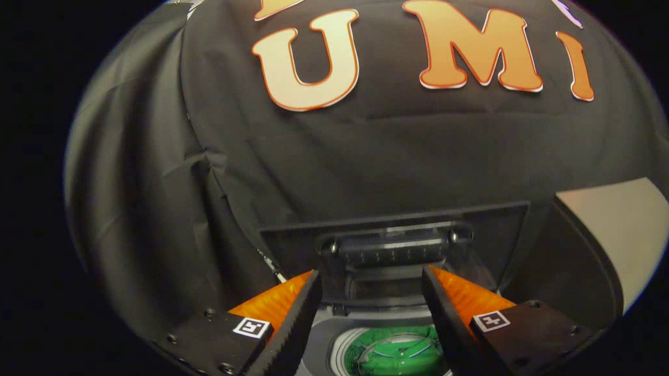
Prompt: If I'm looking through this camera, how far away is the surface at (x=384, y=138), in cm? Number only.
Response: 50.6

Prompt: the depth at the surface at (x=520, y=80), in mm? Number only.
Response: 279

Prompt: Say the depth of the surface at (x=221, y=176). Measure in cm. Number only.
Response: 61.2

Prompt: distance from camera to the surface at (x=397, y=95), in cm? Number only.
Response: 43.2

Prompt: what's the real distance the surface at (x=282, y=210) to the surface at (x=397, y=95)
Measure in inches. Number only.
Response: 23.3

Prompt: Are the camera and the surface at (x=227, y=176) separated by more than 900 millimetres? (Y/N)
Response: N.

